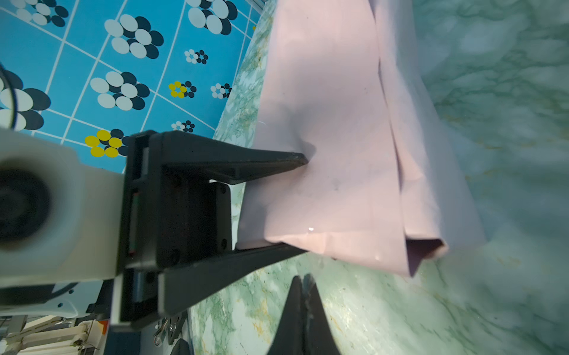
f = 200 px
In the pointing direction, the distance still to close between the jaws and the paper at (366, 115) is 3 centimetres.
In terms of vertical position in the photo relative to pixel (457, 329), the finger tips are further up.
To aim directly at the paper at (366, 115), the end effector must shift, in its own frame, up.
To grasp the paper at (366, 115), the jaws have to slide right.
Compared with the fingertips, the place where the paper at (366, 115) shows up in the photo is higher.
